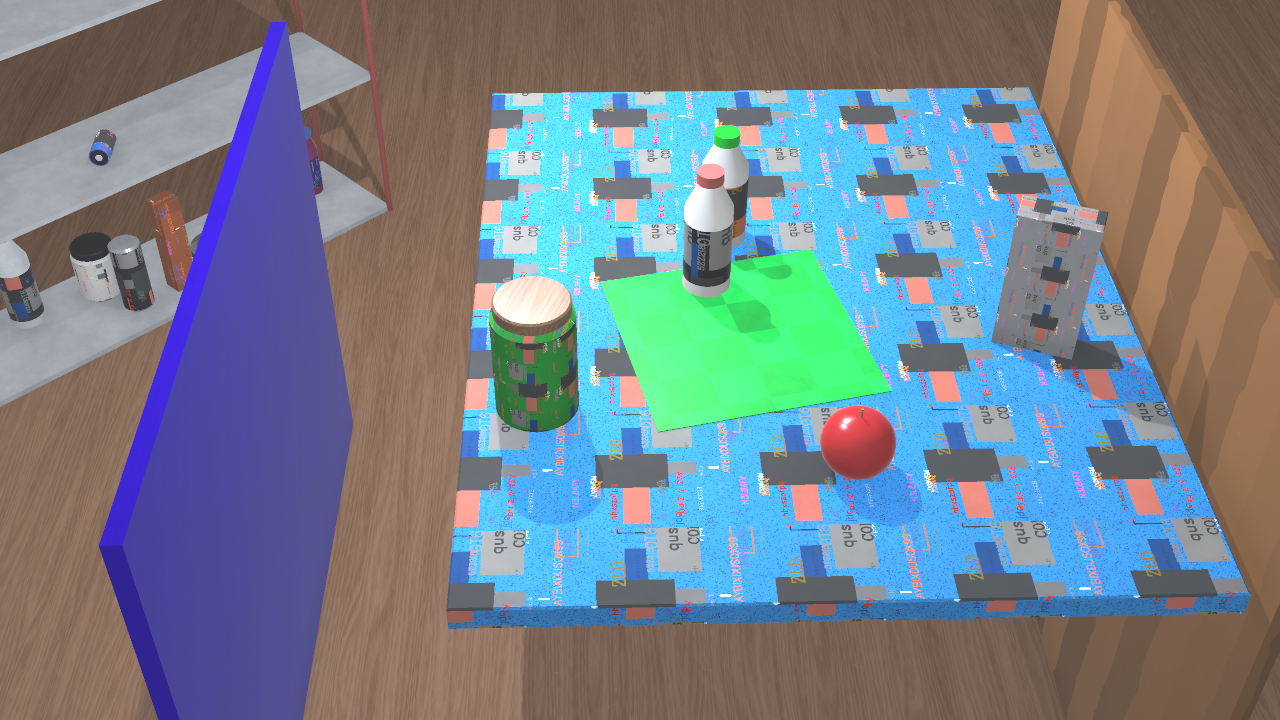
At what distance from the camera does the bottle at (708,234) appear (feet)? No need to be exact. 5 feet
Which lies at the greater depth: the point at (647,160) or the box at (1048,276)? the point at (647,160)
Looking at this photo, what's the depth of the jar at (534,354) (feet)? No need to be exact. 5 feet
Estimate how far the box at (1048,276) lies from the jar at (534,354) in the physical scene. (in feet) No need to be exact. 2 feet
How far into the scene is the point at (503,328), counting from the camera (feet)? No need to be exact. 5 feet
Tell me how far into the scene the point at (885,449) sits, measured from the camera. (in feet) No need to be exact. 5 feet
